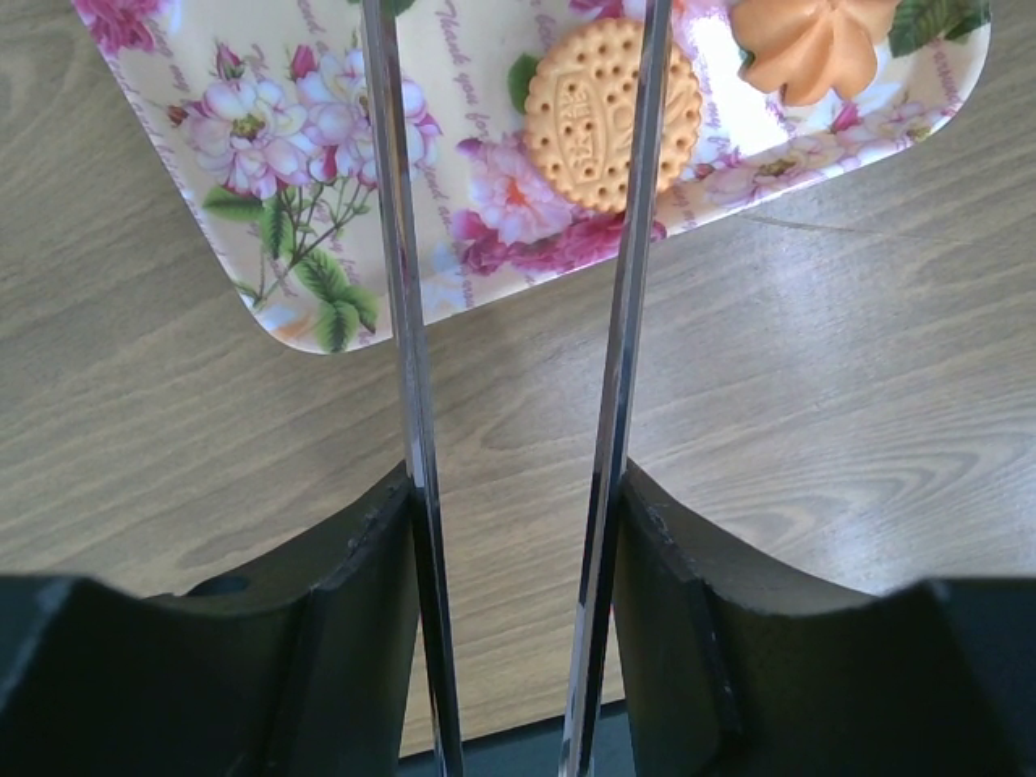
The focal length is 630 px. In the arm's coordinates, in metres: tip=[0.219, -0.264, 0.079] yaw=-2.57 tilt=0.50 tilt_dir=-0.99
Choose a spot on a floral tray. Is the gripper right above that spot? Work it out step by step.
Floral tray: at (246, 89)
Going straight down, the gripper lands at: (519, 368)
Error right in the picture ≈ -0.075 m
Error up in the picture ≈ 0.086 m
Picture right, in the arm's axes = (cos(yaw), sin(yaw)) = (cos(-2.57), sin(-2.57)) = (-0.841, -0.541)
Picture up, in the arm's axes = (-sin(yaw), cos(yaw)) = (0.541, -0.841)
Move = error right × picture right + error up × picture up = -0.075 × (-0.841, -0.541) + 0.086 × (0.541, -0.841) = (0.110, -0.032) m
Goal = tip + move = (0.219, -0.264) + (0.110, -0.032) = (0.329, -0.296) m
Length of the move = √(0.110² + (-0.032)²) = 0.115 m
Lined up (within 0.02 m)? 0.115 ≥ 0.02, so no
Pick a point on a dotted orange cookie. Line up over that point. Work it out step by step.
Dotted orange cookie: at (580, 106)
Going straight down, the gripper lands at: (519, 368)
Error right in the picture ≈ 0.017 m
Error up in the picture ≈ 0.080 m
Picture right, in the arm's axes = (cos(yaw), sin(yaw)) = (cos(-2.57), sin(-2.57)) = (-0.841, -0.541)
Picture up, in the arm's axes = (-sin(yaw), cos(yaw)) = (0.541, -0.841)
Move = error right × picture right + error up × picture up = 0.017 × (-0.841, -0.541) + 0.080 × (0.541, -0.841) = (0.029, -0.076) m
Goal = tip + move = (0.219, -0.264) + (0.029, -0.076) = (0.248, -0.340) m
Length of the move = √(0.029² + (-0.076)²) = 0.081 m
Lined up already (within 0.02 m)? 0.081 ≥ 0.02, so no
